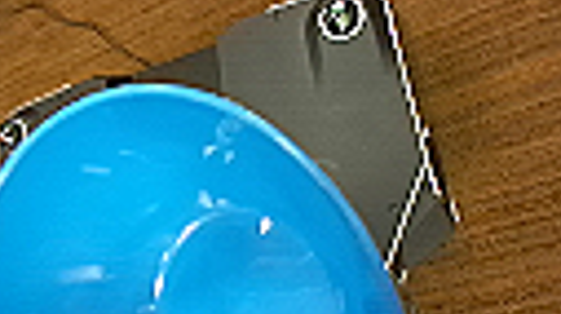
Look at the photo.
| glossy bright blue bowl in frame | yes |
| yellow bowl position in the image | yellow bowl not found |
